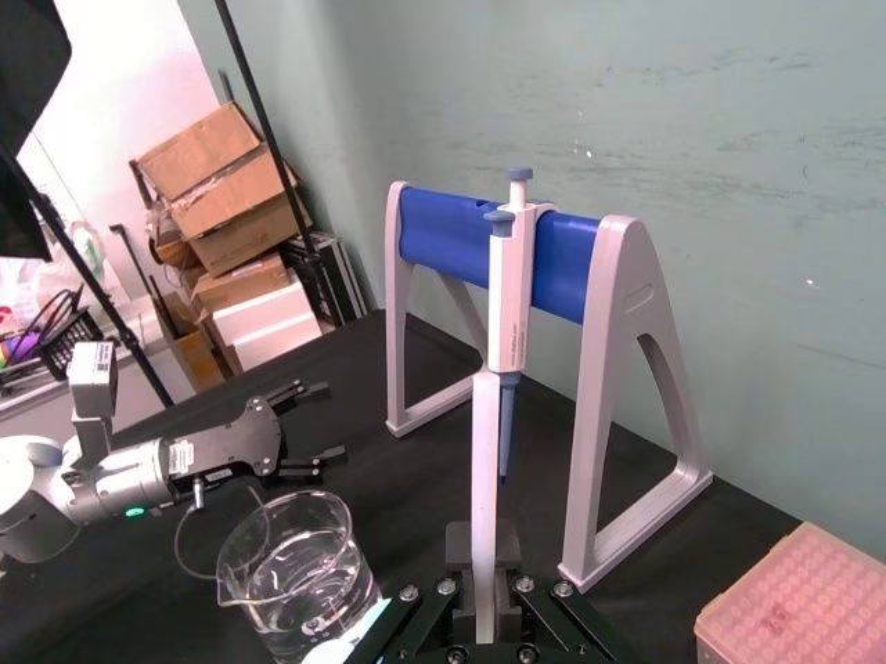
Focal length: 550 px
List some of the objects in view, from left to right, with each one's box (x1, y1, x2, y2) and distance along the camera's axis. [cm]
1. black wire basket: [37, 308, 102, 380]; 115.4 cm
2. cardboard box: [136, 102, 260, 201]; 162.6 cm
3. cardboard box: [172, 147, 298, 277]; 171.1 cm
4. cardboard box: [174, 329, 224, 391]; 216.9 cm
5. cardboard box: [192, 252, 289, 313]; 175.9 cm
6. white box: [212, 282, 314, 346]; 174.0 cm
7. glass beaker: [216, 490, 381, 664]; 39.2 cm
8. black light stand: [216, 0, 342, 328]; 109.0 cm
9. white box: [233, 311, 323, 371]; 179.5 cm
10. blue pipette stand: [385, 181, 712, 592]; 32.9 cm
11. pink pipette tip box: [695, 523, 886, 664]; 32.5 cm

